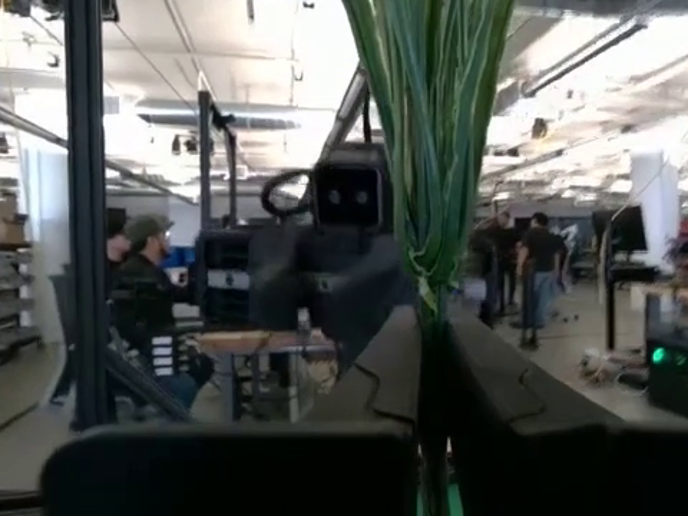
The surface at (238, 65) is how far from the camera? Give it in meters.
4.39
Say which is more distant from the camera: the surface at (82, 373) or the surface at (644, 164).
surface at (644, 164)
How far does the surface at (631, 42) lie from the point of view of this shot? Give it in meters.
3.63
